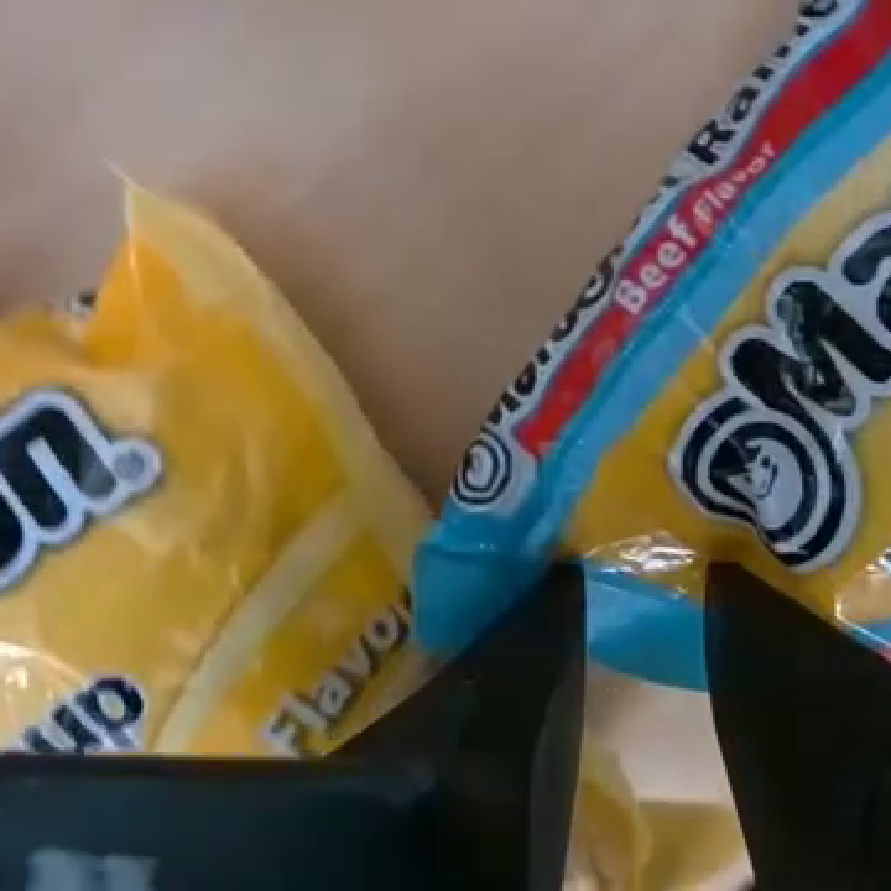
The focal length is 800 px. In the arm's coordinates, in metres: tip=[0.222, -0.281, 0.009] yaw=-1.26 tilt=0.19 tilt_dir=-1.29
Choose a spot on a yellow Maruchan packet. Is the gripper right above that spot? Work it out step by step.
Yellow Maruchan packet: at (90, 568)
Going straight down, the gripper lands at: (640, 592)
Gap right in the picture ≈ -0.064 m
Gap up in the picture ≈ 0.015 m
Picture right, in the arm's axes = (cos(yaw), sin(yaw)) = (cos(-1.26), sin(-1.26)) = (0.306, -0.952)
Picture up, in the arm's axes = (-sin(yaw), cos(yaw)) = (0.952, 0.306)
Move = gap right × picture right + gap up × picture up = -0.064 × (0.306, -0.952) + 0.015 × (0.952, 0.306) = (-0.005, 0.066) m
Target = tip + move = (0.222, -0.281) + (-0.005, 0.066) = (0.217, -0.215) m
Distance to move = √((-0.005)² + 0.066²) = 0.066 m
Lined up (within 0.02 m)? 0.066 ≥ 0.02, so no
